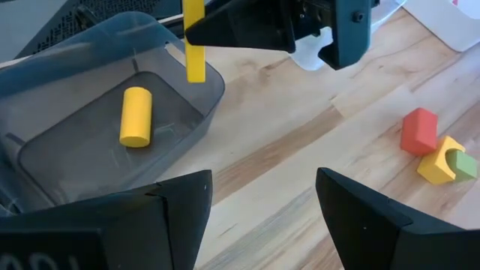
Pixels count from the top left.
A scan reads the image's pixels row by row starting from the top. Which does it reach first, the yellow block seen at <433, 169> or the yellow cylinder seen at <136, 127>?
the yellow cylinder
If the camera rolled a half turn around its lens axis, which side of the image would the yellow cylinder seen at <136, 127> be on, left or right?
right
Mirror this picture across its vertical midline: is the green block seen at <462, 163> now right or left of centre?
left
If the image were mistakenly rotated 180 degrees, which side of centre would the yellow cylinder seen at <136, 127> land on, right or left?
right
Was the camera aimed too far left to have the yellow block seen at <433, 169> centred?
yes
